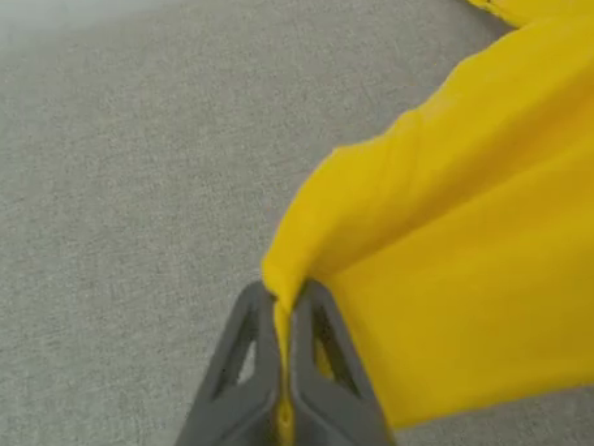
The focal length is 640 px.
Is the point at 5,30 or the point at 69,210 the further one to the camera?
the point at 5,30

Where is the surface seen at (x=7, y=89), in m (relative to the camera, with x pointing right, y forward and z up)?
(-0.165, 0.369, 0.076)

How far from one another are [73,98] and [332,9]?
0.148 meters

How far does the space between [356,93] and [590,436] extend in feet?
0.578

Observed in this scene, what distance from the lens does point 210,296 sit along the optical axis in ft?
0.828

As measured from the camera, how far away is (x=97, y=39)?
15.05 inches

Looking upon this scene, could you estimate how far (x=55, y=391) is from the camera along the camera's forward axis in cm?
24.5

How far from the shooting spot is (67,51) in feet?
1.251

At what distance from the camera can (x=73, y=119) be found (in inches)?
13.23

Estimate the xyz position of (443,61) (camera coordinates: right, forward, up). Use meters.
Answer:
(0.069, 0.303, 0.076)

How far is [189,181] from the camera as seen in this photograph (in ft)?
0.954

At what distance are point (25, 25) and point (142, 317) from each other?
14.68 inches

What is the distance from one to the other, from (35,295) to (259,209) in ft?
0.329

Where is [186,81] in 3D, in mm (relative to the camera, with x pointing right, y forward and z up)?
(-57, 336, 74)

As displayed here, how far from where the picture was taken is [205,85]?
332 mm

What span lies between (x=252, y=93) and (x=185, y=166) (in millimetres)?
53

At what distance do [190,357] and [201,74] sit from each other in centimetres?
16.0

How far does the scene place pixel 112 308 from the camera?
0.260 m

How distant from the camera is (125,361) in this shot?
0.803 feet
